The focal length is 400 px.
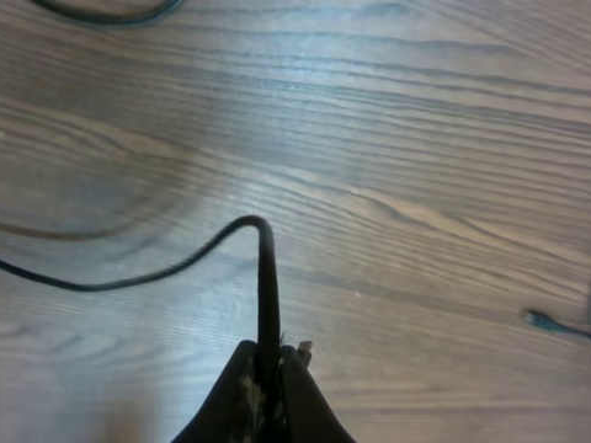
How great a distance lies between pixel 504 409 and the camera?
413 millimetres

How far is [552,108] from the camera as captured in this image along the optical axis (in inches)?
11.68

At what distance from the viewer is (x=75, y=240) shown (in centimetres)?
26.7

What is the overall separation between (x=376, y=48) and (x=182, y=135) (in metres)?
0.14

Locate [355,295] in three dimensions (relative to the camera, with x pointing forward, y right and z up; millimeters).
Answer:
(326, 48, -60)

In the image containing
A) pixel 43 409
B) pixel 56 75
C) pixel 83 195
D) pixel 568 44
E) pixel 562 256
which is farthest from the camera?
pixel 562 256

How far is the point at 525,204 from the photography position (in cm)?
32.3

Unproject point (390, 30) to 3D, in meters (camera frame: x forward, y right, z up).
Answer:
(0.255, 0.060, 0.121)

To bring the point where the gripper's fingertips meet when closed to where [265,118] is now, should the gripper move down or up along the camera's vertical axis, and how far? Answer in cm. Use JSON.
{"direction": "up", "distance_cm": 10.1}

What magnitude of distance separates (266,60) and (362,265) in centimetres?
16.6

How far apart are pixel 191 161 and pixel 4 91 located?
0.379 feet

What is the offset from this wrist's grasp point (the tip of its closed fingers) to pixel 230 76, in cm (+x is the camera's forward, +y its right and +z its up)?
(15.2, -3.4, 12.4)

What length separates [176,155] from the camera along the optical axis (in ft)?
0.85

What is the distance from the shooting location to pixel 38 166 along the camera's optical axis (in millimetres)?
244

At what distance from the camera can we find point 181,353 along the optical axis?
0.32 m

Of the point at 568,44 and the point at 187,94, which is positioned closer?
the point at 187,94

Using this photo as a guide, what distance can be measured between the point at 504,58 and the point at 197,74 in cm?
20.5

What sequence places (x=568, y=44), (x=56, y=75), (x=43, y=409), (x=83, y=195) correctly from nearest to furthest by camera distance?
(x=56, y=75) → (x=83, y=195) → (x=568, y=44) → (x=43, y=409)

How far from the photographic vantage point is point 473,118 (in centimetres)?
28.8

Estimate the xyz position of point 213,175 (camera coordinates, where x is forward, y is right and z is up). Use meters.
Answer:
(0.268, -0.056, 0.031)

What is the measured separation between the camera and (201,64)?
0.791 feet

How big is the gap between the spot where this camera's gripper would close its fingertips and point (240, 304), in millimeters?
219

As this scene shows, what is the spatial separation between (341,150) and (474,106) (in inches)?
3.87

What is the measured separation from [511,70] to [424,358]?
0.24 metres

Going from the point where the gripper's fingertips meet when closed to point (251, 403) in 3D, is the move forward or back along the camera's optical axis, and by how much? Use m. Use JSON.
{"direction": "back", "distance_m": 0.025}

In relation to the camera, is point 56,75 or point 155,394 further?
point 155,394

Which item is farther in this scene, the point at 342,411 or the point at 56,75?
the point at 342,411
